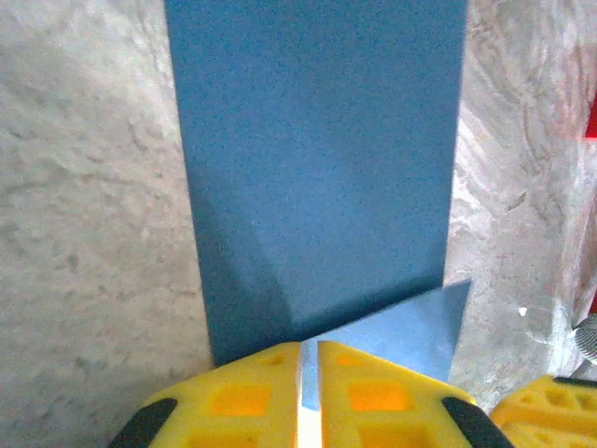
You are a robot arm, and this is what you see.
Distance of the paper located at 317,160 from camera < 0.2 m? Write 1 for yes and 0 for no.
1
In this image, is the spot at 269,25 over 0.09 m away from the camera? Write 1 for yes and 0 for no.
0
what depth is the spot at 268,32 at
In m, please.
0.072
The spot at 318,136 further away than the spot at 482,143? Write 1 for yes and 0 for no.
0
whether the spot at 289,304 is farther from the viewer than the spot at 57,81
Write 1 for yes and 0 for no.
1
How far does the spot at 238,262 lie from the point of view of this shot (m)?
0.080
